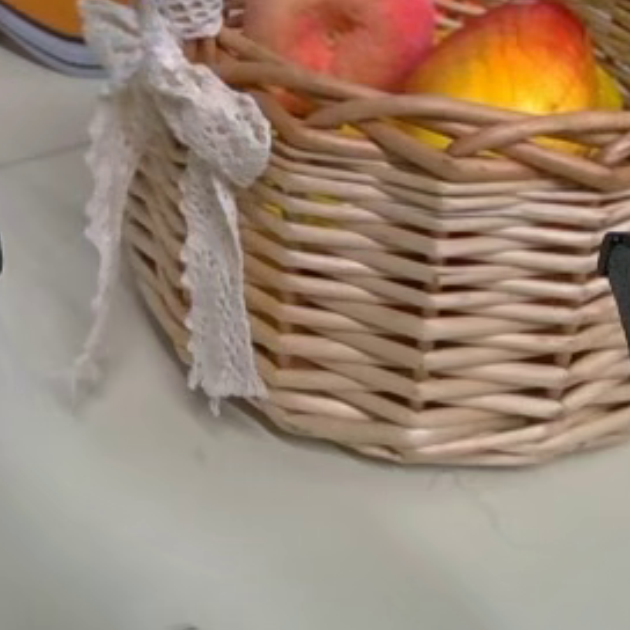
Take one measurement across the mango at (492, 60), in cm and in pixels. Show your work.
Physical size ≈ 5.1 cm
Opposite edges: (416, 67), (594, 51)
Size in the image = √((594 - 416)² + (67 - 51)²) = 179 px
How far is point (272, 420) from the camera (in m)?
0.252
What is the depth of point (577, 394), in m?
0.228
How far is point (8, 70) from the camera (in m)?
0.471
